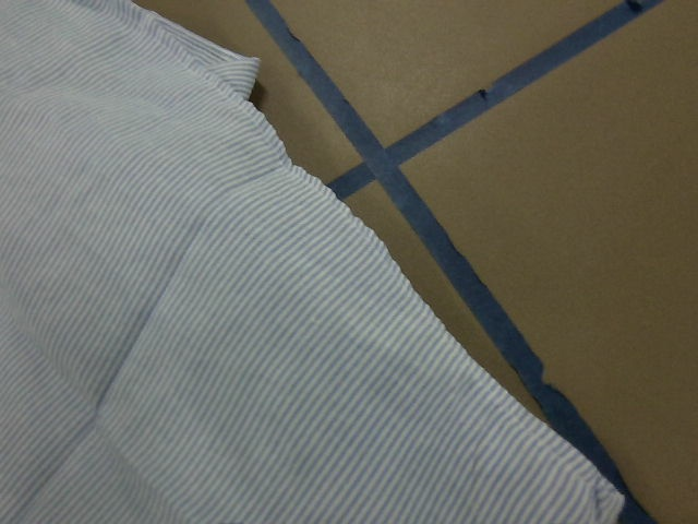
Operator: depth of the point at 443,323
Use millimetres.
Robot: 178 mm
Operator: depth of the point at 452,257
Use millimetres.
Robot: 185 mm
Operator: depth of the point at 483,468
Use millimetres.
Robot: 150 mm
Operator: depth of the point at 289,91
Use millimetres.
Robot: 221 mm
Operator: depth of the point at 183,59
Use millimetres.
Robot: 222 mm
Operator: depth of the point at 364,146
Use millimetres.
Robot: 205 mm
